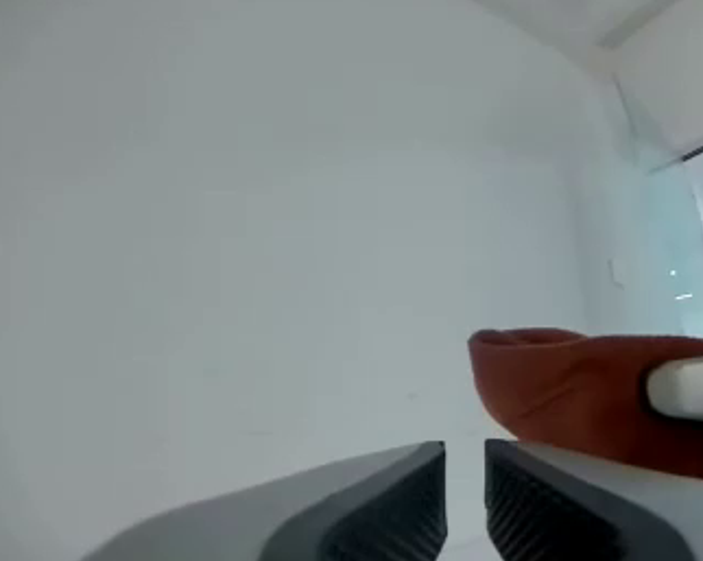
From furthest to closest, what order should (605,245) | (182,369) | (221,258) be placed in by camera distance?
(605,245) > (221,258) > (182,369)

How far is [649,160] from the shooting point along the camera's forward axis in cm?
111.8

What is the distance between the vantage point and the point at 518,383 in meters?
0.12

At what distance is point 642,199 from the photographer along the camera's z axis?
1.00 m

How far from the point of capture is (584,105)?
1.05 m

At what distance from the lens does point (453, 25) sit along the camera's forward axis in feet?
3.09

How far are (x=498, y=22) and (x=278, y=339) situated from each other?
140.5 cm

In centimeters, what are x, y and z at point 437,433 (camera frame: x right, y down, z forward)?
(15.4, 29.8, 58.5)

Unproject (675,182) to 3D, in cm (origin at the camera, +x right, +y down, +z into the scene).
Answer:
(168.1, -56.6, 116.8)

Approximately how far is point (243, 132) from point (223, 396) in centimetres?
49.6

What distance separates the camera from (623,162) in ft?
3.35

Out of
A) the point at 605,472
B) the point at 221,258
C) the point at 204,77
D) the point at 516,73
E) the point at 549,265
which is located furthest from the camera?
the point at 516,73

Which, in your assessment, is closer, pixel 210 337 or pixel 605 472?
pixel 605 472

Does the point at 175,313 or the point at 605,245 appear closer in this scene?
the point at 175,313

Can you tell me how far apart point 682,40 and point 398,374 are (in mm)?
2394

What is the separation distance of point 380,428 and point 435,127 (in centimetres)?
71.8

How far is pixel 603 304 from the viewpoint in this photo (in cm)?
77.7

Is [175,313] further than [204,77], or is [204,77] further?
[204,77]

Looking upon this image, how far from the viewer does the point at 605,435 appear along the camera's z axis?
4.06 inches

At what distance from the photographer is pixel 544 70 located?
1.03 metres

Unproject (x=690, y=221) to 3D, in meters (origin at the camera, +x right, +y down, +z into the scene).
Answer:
(1.729, -0.338, 1.115)

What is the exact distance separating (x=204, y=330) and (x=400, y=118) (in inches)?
24.86

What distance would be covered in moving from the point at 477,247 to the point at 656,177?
126.7 centimetres
